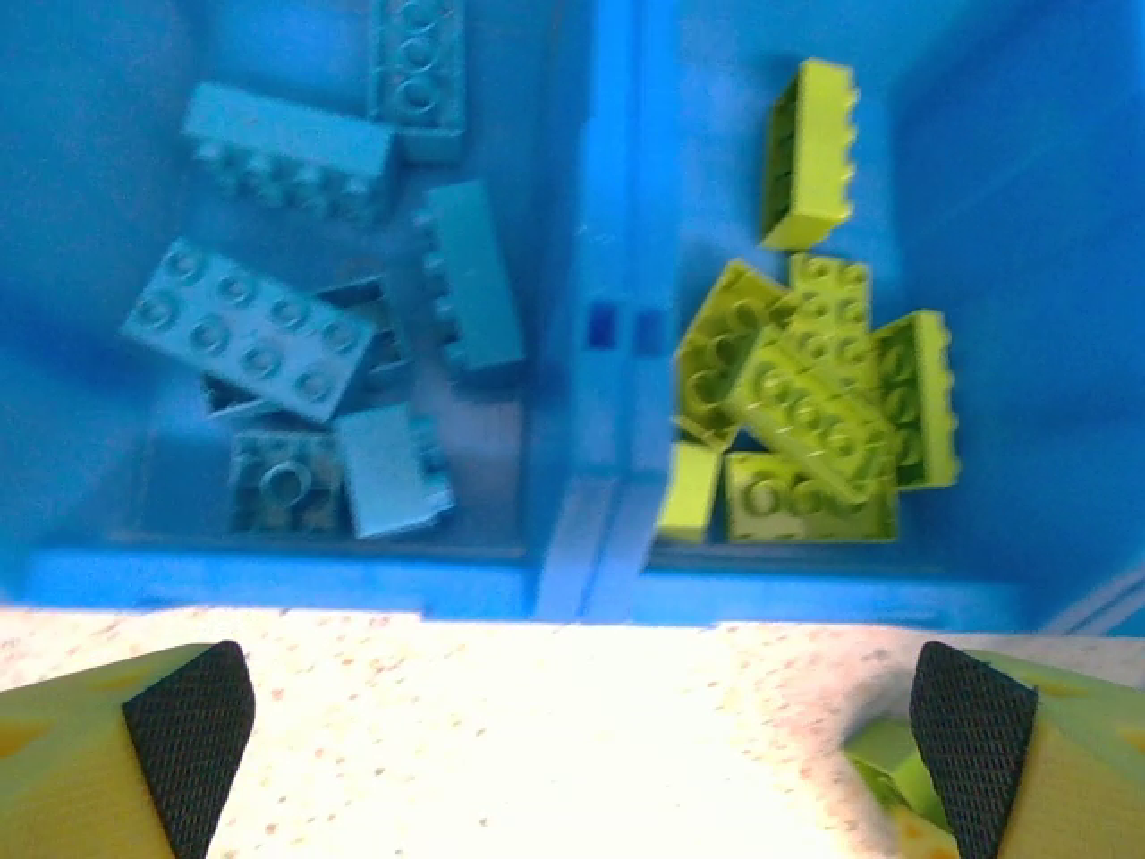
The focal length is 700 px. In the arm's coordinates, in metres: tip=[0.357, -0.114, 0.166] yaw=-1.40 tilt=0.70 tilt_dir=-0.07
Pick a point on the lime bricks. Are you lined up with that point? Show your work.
Lime bricks: pixel (814, 403)
Going straight down, the gripper lands at: (513, 629)
Offset right in the picture ≈ 0.106 m
Offset up in the picture ≈ 0.072 m
Picture right, in the arm's axes = (cos(yaw), sin(yaw)) = (cos(-1.40), sin(-1.40)) = (0.170, -0.985)
Picture up, in the arm's axes = (-sin(yaw), cos(yaw)) = (0.985, 0.170)
Move = offset right * picture right + offset up * picture up = 0.106 * (0.170, -0.985) + 0.072 * (0.985, 0.170) = (0.089, -0.092) m
New position = tip + move = (0.357, -0.114) + (0.089, -0.092) = (0.446, -0.206) m
Length of the move = sqrt(0.089^2 + (-0.092)^2) = 0.128 m
Lined up (within 0.02 m)? 0.128 >= 0.02, so no
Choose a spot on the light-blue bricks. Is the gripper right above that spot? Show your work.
Light-blue bricks: pixel (271, 331)
Going straight down, the gripper lands at: (513, 629)
Offset right in the picture ≈ -0.070 m
Offset up in the picture ≈ 0.082 m
Picture right, in the arm's axes = (cos(yaw), sin(yaw)) = (cos(-1.40), sin(-1.40)) = (0.170, -0.985)
Picture up, in the arm's axes = (-sin(yaw), cos(yaw)) = (0.985, 0.170)
Move = offset right * picture right + offset up * picture up = -0.070 * (0.170, -0.985) + 0.082 * (0.985, 0.170) = (0.069, 0.083) m
New position = tip + move = (0.357, -0.114) + (0.069, 0.083) = (0.426, -0.031) m
Length of the move = sqrt(0.069^2 + 0.083^2) = 0.108 m
Lined up (within 0.02 m)? 0.108 >= 0.02, so no
